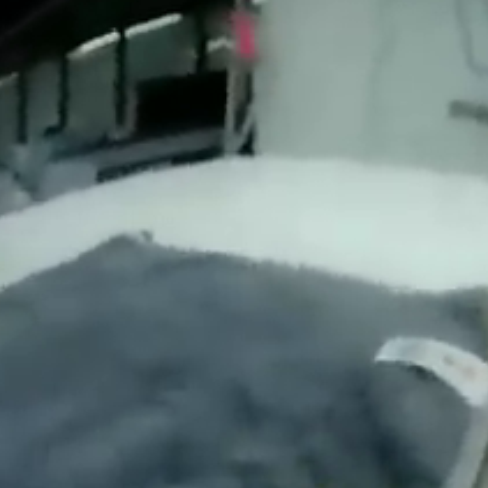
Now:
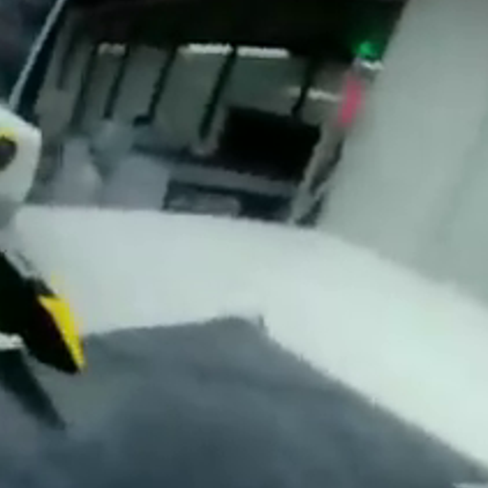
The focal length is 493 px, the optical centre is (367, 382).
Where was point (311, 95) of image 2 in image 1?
[212, 46]
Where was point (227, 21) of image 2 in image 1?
[112, 11]
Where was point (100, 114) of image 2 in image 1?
[13, 142]
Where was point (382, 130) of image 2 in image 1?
[286, 51]
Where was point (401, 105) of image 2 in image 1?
[295, 22]
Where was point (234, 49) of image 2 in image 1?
[121, 33]
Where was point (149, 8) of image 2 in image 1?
[27, 28]
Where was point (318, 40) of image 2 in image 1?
out of view
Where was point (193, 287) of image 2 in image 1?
[90, 236]
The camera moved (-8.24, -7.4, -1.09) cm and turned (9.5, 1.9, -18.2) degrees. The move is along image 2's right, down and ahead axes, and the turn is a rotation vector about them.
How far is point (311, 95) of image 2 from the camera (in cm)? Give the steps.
Match in image 1: (212, 46)
Lens distortion: too large to triangulate
Depth by eye ≈ 342.7 cm
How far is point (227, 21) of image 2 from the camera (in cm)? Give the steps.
Match in image 1: (112, 11)
Lens distortion: too large to triangulate
Depth by eye ≈ 353.8 cm
